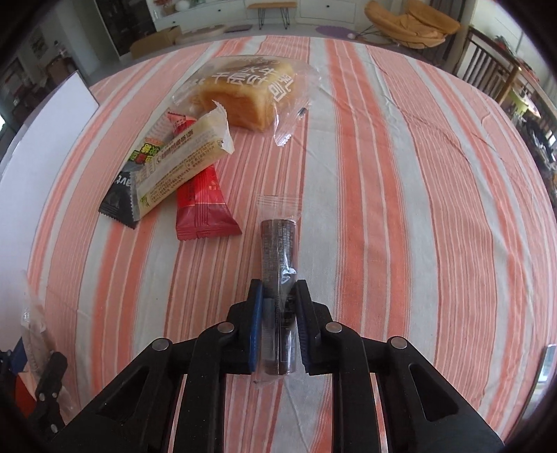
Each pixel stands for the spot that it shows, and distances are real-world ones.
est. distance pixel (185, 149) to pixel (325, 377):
6 inches.
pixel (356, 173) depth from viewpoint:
6 inches.
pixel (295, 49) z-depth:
10 inches.
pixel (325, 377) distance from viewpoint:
4 inches.
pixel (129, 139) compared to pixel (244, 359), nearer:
Pixel (244, 359).
